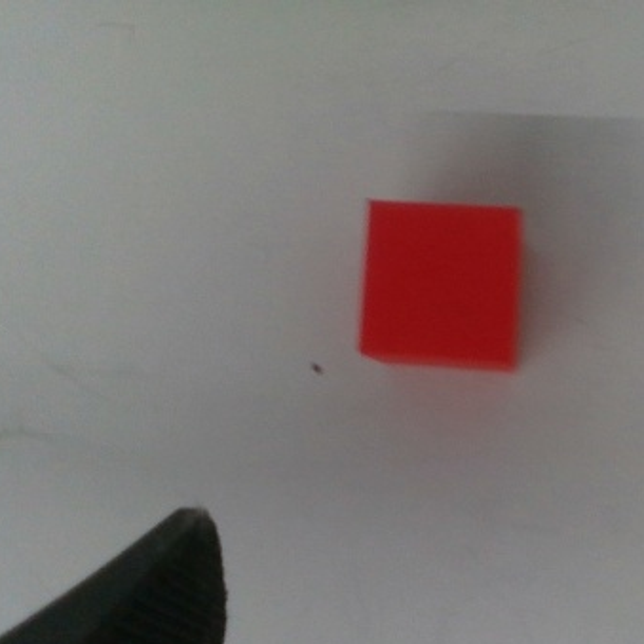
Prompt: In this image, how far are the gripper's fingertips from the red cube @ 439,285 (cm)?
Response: Around 16.7cm.

